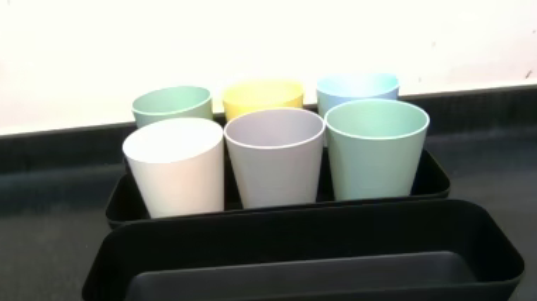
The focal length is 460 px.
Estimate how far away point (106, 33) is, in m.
0.49
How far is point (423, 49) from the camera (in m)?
0.51
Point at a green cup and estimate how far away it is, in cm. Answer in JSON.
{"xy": [375, 127], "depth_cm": 38.5}
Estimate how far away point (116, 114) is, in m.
0.54
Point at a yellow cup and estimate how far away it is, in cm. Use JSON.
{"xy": [240, 100], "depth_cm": 44.0}
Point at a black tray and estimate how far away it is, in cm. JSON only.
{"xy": [406, 265], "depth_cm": 33.7}
